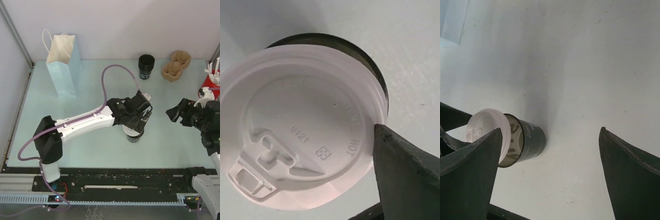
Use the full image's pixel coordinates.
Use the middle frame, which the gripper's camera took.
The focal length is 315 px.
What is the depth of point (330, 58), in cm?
14.8
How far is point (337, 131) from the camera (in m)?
0.151
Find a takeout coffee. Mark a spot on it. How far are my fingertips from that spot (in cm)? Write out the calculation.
Where the fingertips would meet: at (294, 131), depth ≈ 14.9 cm
Takeout coffee: at (300, 115), depth ≈ 15.1 cm
Forward = object depth - fingertip depth = 15.1 - 14.9 = 0.2 cm
Right of the fingertips ≈ 0.3 cm
Down from the fingertips ≈ -0.8 cm
Total distance = sqrt(forward^2 + right^2 + down^2) = sqrt(0.2^2 + 0.3^2 + (-0.8)^2) = 0.9 cm
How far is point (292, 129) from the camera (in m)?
0.152
